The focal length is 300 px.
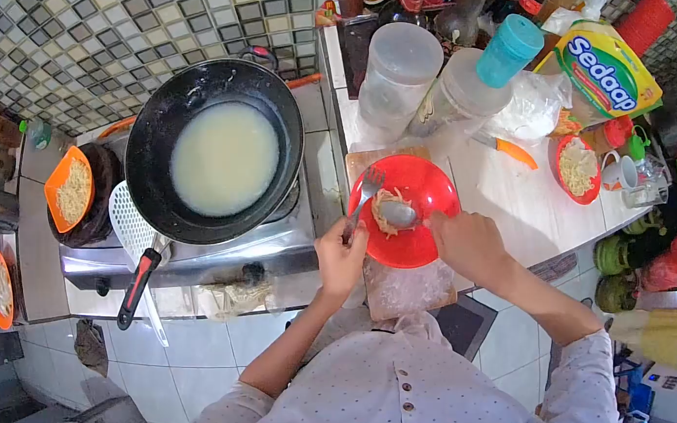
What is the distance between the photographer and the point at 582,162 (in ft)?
1.577

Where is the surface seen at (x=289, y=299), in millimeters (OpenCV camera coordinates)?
(-106, 190, 621)

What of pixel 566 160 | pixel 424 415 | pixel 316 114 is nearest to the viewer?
pixel 424 415

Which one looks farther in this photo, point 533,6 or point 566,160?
point 566,160

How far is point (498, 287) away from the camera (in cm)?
29.7

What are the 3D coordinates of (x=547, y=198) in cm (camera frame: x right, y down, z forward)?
(42.8, -2.0, 50.7)

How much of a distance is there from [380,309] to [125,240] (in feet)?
1.660

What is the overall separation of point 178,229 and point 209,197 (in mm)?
85

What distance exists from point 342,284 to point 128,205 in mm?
479

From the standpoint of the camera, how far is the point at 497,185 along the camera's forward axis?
504 millimetres

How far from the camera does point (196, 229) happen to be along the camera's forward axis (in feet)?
1.559

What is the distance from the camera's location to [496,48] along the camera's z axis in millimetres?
247

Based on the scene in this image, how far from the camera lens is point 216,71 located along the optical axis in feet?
1.682

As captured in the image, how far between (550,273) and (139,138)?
1893 mm

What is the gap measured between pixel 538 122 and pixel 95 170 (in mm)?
940

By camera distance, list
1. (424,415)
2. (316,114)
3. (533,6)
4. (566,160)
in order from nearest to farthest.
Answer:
(424,415)
(533,6)
(566,160)
(316,114)

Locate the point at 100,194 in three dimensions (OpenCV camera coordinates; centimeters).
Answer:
(-53.8, -2.5, 51.6)

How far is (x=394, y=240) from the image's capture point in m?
0.403

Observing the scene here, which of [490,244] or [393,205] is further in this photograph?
[393,205]

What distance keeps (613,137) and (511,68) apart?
16.39 inches

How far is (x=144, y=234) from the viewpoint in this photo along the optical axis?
519mm

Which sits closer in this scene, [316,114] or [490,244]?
[490,244]

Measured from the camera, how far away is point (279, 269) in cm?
62.1
